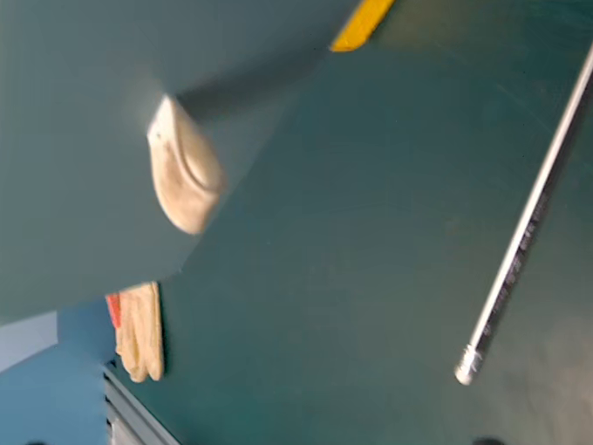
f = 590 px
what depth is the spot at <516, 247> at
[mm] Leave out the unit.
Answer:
264
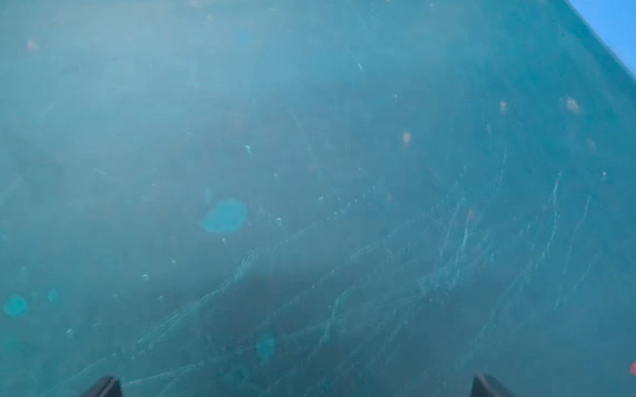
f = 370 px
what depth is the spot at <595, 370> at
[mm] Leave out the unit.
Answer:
147
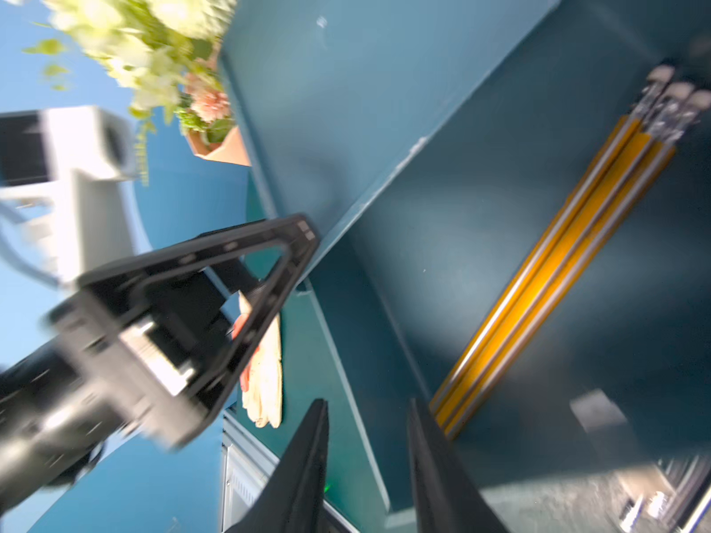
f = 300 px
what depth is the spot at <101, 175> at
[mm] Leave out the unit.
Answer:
142
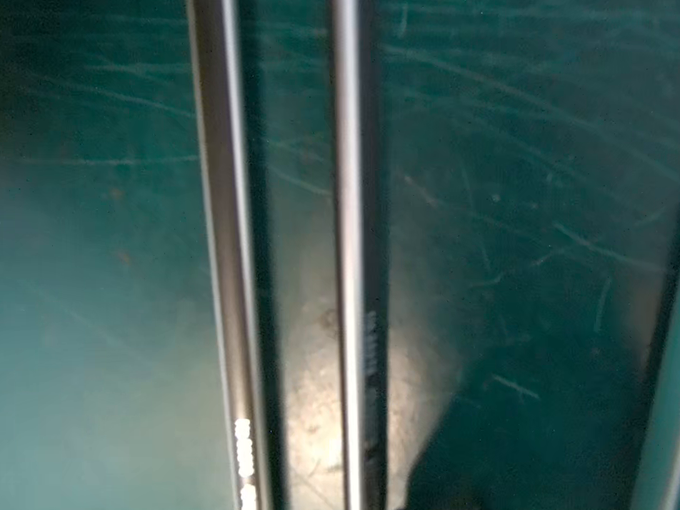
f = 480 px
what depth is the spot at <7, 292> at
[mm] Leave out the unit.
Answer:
114
